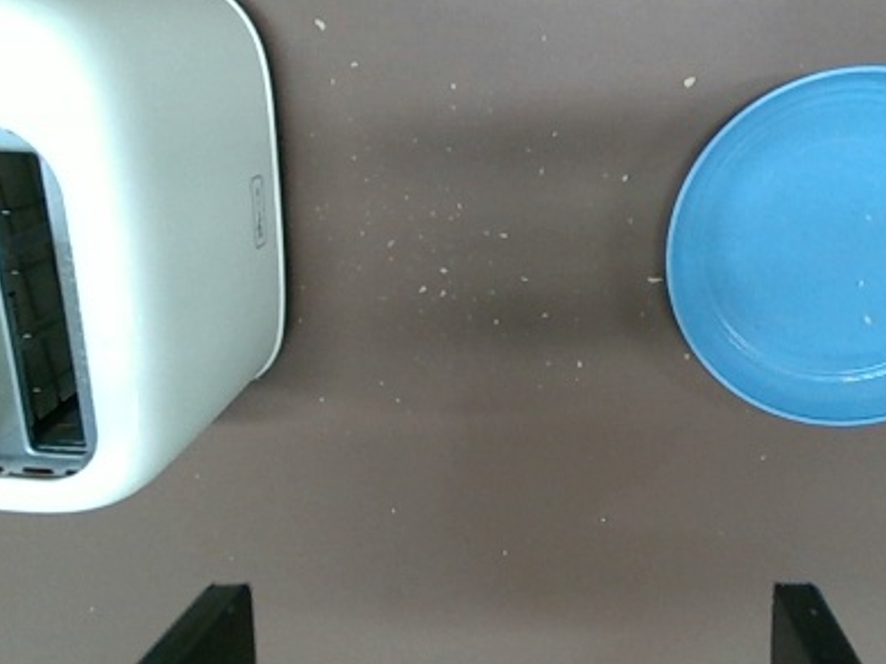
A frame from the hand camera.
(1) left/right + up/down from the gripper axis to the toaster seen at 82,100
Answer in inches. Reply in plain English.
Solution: To line the gripper up with the toaster seen at 82,100 in its own frame, it should move 6.6 inches to the left and 4.3 inches up.
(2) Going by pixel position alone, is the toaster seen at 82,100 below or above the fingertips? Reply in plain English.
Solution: The toaster seen at 82,100 appears above the fingertips in the image.
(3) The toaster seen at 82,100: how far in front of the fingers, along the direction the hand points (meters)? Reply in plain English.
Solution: To be level with the toaster seen at 82,100, the gripper must still advance 0.163 meters.
